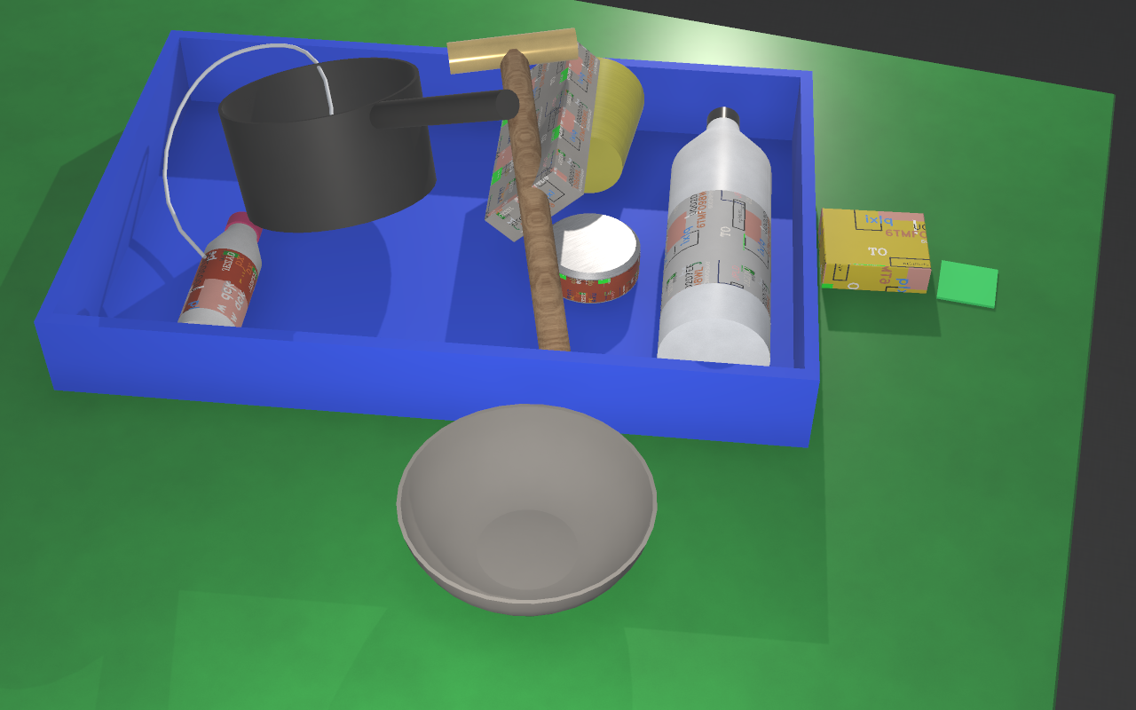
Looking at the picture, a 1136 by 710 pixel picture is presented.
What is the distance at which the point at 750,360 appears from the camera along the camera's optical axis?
4.183ft

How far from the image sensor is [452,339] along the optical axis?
1353 mm

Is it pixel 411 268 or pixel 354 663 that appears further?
pixel 411 268

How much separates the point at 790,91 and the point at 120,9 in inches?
27.72

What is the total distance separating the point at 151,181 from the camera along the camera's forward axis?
4.855ft

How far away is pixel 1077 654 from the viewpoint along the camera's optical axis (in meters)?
2.17

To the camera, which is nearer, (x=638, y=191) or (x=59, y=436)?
(x=59, y=436)

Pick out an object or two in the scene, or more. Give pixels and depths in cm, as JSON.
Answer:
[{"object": "can", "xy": [595, 257], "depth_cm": 137.4}, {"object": "tile", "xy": [967, 284], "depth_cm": 141.0}]

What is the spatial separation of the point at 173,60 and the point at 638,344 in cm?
52.6

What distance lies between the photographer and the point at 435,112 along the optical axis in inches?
48.77

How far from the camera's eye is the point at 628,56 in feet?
5.41

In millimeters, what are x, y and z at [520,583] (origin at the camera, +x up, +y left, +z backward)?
(-164, 34, -1174)

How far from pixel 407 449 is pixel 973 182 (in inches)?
23.67

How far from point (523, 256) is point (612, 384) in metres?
0.22

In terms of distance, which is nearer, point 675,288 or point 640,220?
point 675,288

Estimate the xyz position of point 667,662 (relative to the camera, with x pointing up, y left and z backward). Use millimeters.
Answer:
(-212, -69, -1132)

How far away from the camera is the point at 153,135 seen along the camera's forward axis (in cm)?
147.8

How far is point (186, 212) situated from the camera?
4.802 ft
